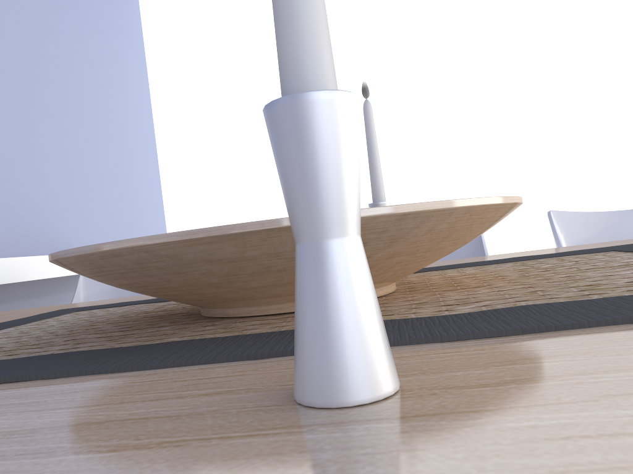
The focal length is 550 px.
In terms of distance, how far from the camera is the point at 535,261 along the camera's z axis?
0.75 meters

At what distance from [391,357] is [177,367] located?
0.16 meters

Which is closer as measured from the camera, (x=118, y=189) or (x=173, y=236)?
(x=173, y=236)

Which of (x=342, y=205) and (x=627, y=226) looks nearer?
(x=342, y=205)

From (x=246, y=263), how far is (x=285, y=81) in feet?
0.68

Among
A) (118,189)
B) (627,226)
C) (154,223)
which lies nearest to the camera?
(627,226)

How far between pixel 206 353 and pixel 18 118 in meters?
2.15

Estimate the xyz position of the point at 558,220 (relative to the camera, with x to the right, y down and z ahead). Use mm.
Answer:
(561, -39, 1271)

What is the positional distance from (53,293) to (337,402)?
2260 mm

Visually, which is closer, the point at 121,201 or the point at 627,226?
the point at 627,226

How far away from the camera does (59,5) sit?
249cm

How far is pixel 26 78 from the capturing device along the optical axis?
220 centimetres

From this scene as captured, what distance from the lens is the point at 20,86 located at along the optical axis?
2155mm

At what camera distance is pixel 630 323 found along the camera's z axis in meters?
0.30

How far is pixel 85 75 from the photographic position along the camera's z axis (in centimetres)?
264

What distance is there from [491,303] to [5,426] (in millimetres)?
326

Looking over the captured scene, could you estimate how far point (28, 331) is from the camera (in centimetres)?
65

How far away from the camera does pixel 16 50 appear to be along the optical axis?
85.2 inches

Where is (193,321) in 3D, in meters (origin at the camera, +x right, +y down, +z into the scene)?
(-0.12, 0.08, 0.55)

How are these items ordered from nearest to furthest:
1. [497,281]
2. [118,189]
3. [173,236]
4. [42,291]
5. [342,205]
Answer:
[342,205] → [173,236] → [497,281] → [42,291] → [118,189]

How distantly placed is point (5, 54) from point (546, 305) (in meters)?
2.31

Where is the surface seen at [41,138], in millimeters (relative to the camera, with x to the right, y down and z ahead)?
(-1127, -404, 2248)

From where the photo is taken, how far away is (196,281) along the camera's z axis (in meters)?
0.44
